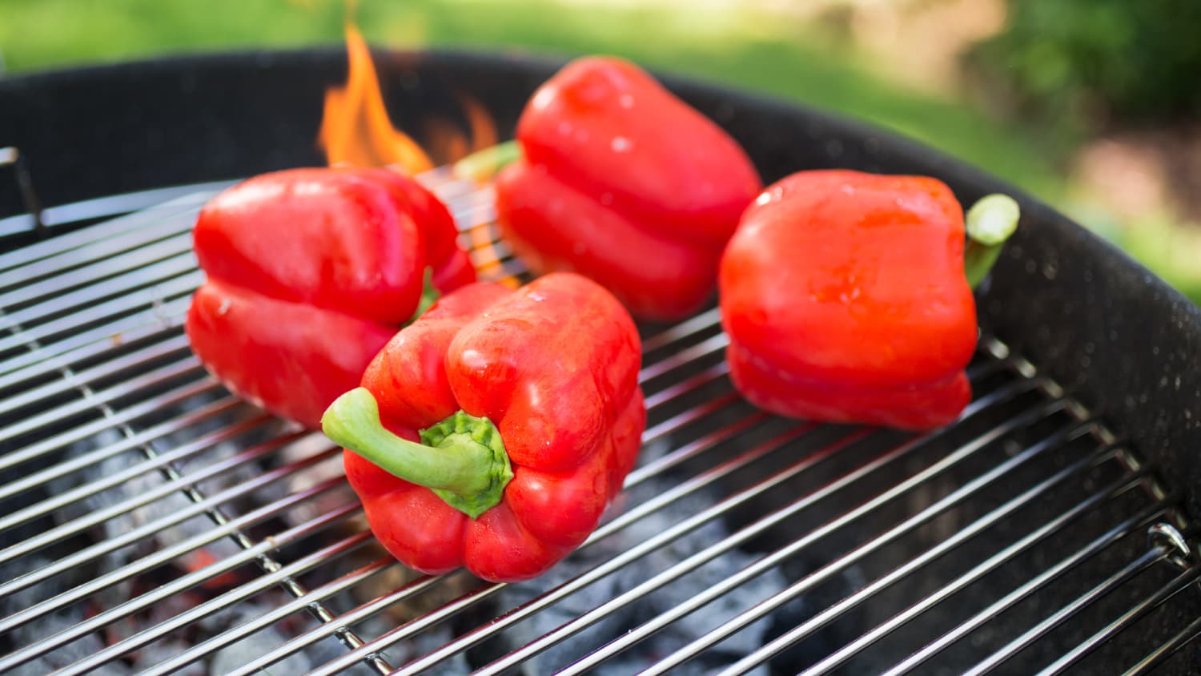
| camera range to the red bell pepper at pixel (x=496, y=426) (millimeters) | 425 |
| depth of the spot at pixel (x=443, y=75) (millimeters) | 630 |
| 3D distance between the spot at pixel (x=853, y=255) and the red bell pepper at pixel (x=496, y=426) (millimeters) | 130 |
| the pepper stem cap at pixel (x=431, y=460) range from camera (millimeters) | 407 |
